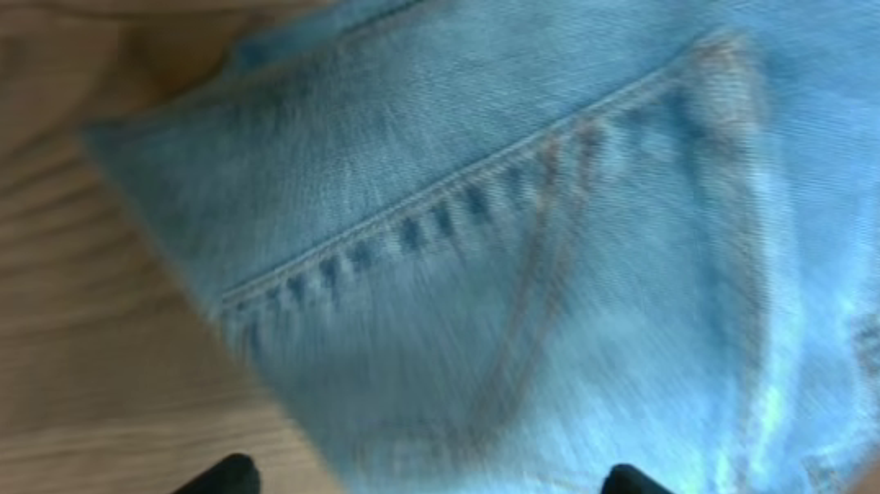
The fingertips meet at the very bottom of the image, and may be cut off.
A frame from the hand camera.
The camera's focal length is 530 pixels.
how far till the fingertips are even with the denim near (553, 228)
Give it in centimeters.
Approx. 10.2 centimeters
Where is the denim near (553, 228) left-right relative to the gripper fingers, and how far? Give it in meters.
Right: 0.042 meters
